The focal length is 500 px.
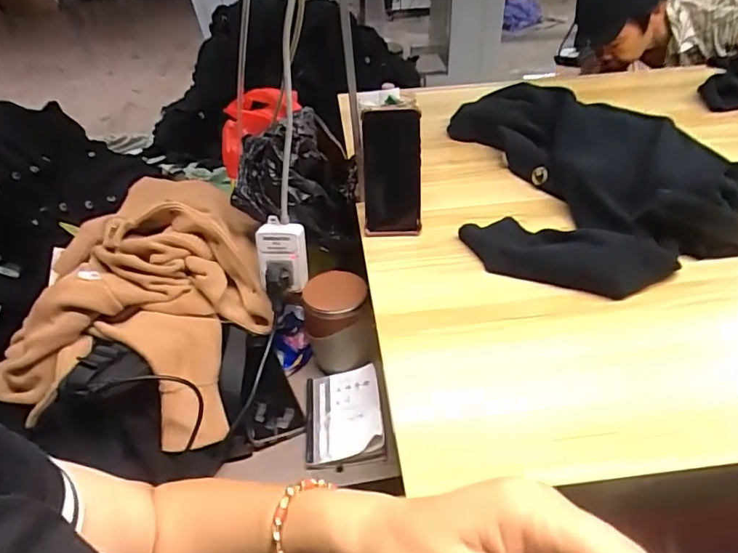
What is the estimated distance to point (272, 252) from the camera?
658 millimetres

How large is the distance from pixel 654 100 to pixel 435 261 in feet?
2.61

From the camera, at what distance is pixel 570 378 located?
1.626 ft

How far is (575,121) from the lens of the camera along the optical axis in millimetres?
790

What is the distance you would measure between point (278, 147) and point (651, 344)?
1.616ft

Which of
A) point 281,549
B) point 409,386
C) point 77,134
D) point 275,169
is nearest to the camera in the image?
point 281,549

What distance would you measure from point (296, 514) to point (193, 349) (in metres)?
0.39

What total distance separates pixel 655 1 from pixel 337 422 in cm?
110.6

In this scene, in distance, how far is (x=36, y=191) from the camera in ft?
5.67

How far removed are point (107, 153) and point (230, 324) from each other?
1471 millimetres

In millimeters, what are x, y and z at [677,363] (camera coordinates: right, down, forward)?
(314, 89, 506)

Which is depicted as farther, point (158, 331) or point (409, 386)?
point (158, 331)

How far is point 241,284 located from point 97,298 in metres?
0.17

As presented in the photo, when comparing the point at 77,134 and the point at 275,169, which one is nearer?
the point at 275,169

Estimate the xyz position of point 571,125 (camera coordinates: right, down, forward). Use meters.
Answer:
(0.316, -0.236, 0.789)

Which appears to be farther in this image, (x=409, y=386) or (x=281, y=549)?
(x=409, y=386)

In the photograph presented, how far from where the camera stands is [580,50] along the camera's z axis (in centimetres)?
117.5

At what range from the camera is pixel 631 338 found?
522mm

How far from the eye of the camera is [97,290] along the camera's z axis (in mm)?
617

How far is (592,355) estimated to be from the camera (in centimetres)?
51.0

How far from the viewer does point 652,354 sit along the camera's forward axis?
0.51 m

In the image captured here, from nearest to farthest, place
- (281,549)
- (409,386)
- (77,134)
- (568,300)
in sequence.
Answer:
(281,549) < (409,386) < (568,300) < (77,134)

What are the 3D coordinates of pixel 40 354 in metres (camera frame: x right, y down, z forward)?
(-0.402, 0.096, 0.613)
